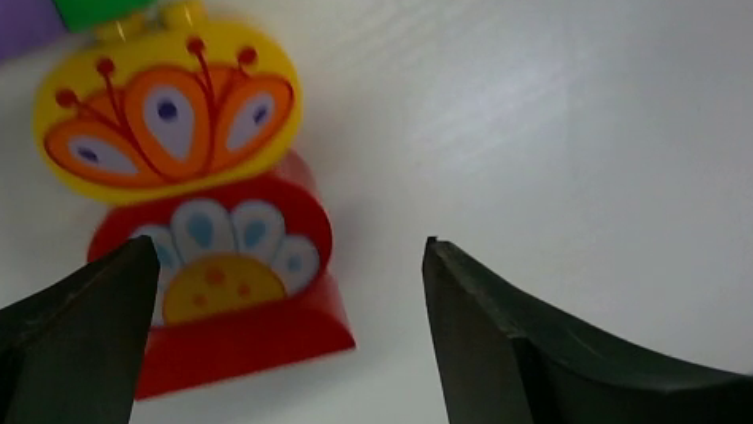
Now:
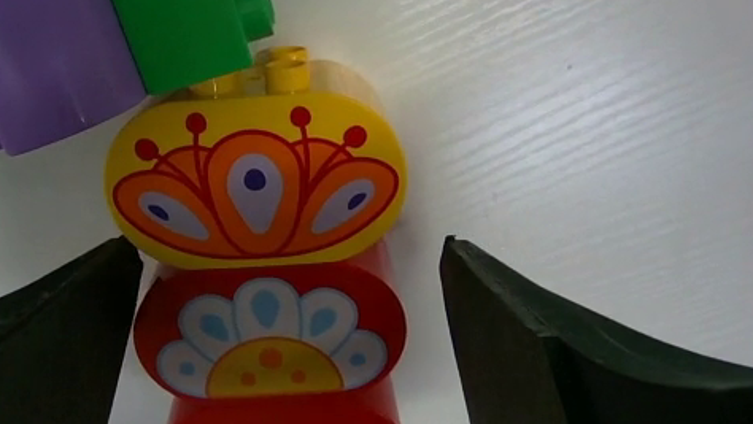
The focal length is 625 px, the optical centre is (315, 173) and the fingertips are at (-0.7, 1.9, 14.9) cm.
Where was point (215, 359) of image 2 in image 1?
[165, 286]
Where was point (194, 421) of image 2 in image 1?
[159, 350]
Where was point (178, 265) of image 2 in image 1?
[115, 202]
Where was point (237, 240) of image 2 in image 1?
[162, 169]
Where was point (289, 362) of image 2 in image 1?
[233, 278]
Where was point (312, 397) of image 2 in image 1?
[260, 308]
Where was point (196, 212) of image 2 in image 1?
[121, 149]
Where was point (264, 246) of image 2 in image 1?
[188, 171]
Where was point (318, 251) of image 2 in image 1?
[236, 167]
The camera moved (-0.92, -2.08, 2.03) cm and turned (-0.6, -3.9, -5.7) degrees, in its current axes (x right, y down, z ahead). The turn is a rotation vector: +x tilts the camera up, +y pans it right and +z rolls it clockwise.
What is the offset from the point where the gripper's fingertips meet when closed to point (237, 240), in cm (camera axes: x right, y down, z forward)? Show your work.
Same point in image 1: (162, 169)
Lens distortion: small
With the camera's turn undone = (162, 169) rotated by (0.6, 3.9, 5.7) degrees = (208, 150)
Shift in y = 150 − 240 = -90 px
Pixels from centre = 150 − 173 = -23 px
Depth = (focal length × move down − pixels from centre × move ahead) / shift = (625 × (-2.08) − (-23) × 2.03) / (-90) = (-1300 − (-46.69)) / (-90) = -1253.31 / (-90) = 13.9 cm
Right of the camera = (x − centre x) × depth / focal length = (237 − 315) × 13.9 / 625 = -1.7 cm
Down from the camera = (y − centre y) × depth / focal length = (240 − 173) × 13.9 / 625 = 1.5 cm
From the fingertips = (right, down, depth) − fingertips = (-1.7, 1.5, 13.9) − (-0.7, 1.9, 14.9) = (-1.0, -0.4, -1.0) cm
Between the fingers? maybe
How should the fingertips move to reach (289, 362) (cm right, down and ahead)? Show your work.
Same point in image 1: (233, 278)
Lens distortion: small
With the camera's turn undone = (233, 278) rotated by (0.6, 3.9, 5.7) degrees = (266, 264)
Shift in y = 264 − 362 = -98 px
Pixels from centre = 264 − 173 = 91 px
Depth = (focal length × move down − pixels from centre × move ahead) / shift = (625 × (-2.08) − 91 × 2.03) / (-98) = (-1300 − 184.73) / (-98) = -1484.73 / (-98) = 15.2 cm
Right of the camera = (x − centre x) × depth / focal length = (289 − 315) × 15.2 / 625 = -0.6 cm
Down from the camera = (y − centre y) × depth / focal length = (362 − 173) × 15.2 / 625 = 4.6 cm
From the fingertips = (right, down, depth) − fingertips = (-0.6, 4.6, 15.2) − (-0.7, 1.9, 14.9) = (0.1, 2.7, 0.3) cm
Between the fingers? no
